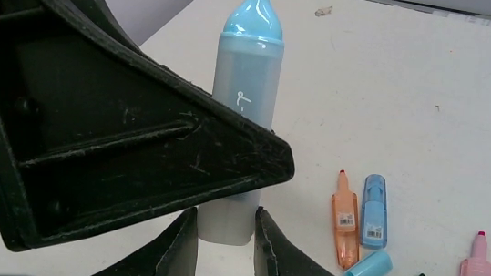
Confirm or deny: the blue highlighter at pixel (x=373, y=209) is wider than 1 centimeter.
yes
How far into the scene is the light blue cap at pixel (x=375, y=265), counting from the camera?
33.2 centimeters
